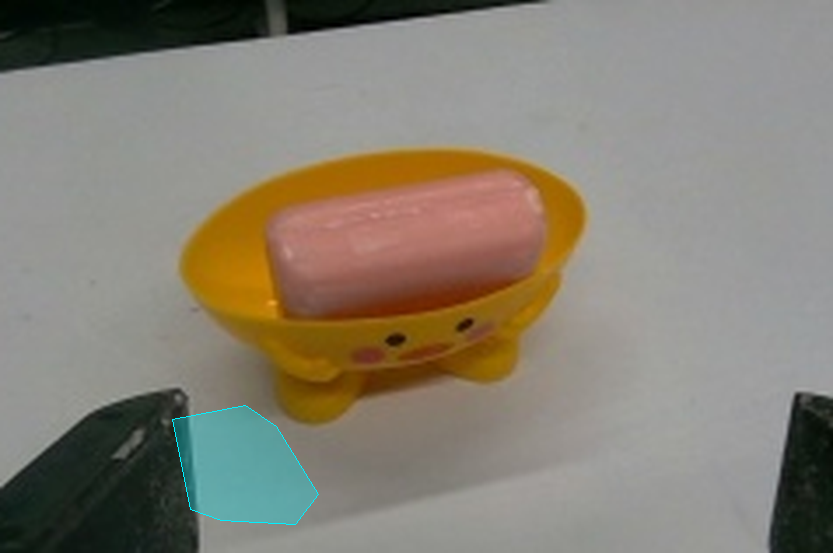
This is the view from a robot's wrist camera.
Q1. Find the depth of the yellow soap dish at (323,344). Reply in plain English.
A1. Maybe 21.5 centimetres.

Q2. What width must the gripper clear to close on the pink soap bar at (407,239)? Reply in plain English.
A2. Maybe 3.3 centimetres.

